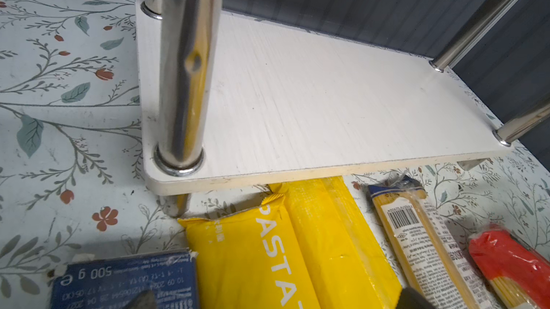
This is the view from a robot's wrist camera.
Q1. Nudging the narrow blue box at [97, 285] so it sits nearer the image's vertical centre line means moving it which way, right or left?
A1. right

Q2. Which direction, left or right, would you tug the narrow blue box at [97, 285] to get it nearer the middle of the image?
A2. right

